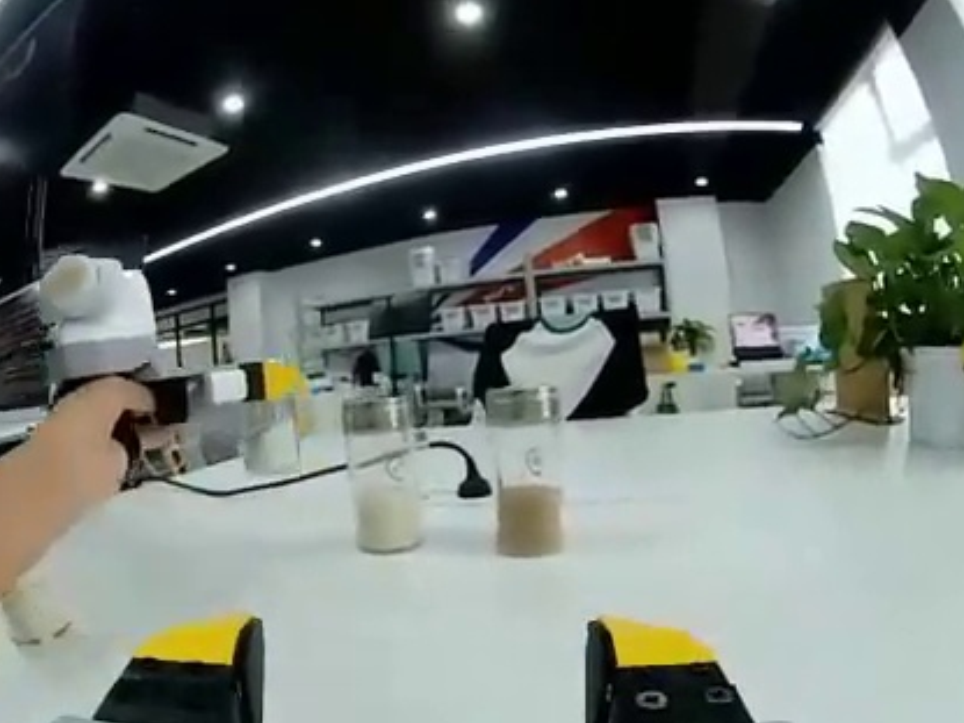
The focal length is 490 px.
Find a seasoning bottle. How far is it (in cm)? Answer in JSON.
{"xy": [526, 417], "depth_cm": 33.6}
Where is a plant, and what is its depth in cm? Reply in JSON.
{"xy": [691, 333], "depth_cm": 280.2}
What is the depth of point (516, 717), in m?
0.170
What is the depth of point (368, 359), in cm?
543.5
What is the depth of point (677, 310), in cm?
438.5
